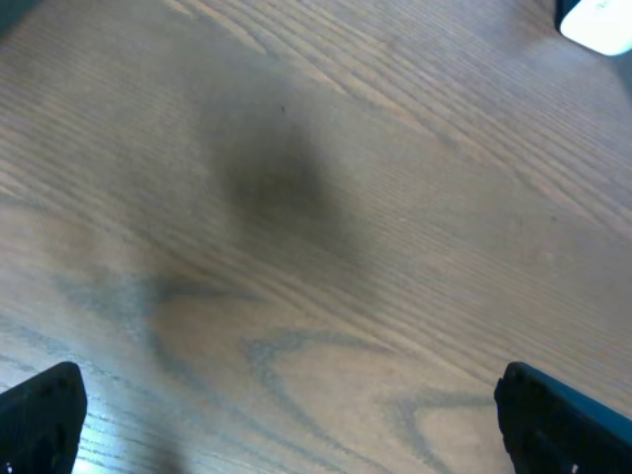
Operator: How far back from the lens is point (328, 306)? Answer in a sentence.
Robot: Seen from the camera, point (328, 306) lies at a depth of 11.8 inches.
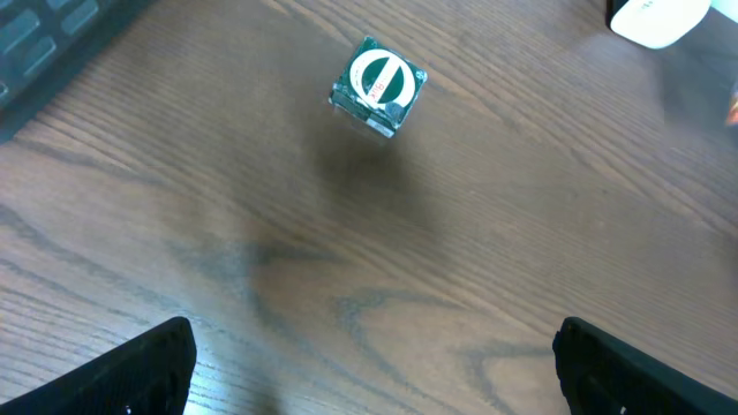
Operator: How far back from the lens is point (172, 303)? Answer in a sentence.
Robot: Seen from the camera, point (172, 303) lies at a depth of 9.7 inches.
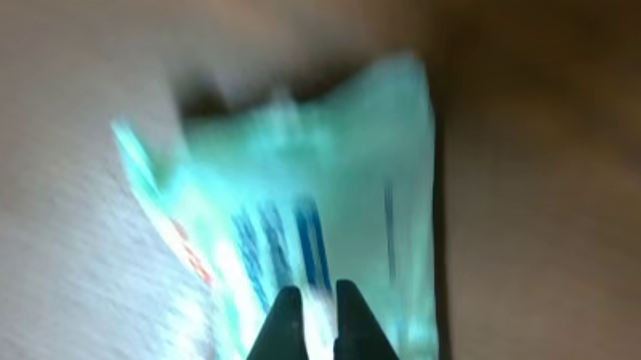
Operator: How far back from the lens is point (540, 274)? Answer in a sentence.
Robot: Seen from the camera, point (540, 274) lies at a depth of 5.5 inches.
